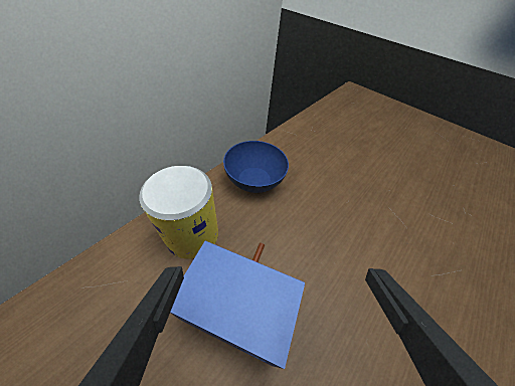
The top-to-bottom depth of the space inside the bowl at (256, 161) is 1.7 inches.
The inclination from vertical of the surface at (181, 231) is 0°.
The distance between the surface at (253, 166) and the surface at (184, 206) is 8.3 inches.
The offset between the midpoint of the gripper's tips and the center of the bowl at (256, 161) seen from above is 8.7 inches.
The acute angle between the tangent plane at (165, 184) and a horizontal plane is 0°.
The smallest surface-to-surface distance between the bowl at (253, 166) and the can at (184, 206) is 2.1 inches.
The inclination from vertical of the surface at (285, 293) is 90°.
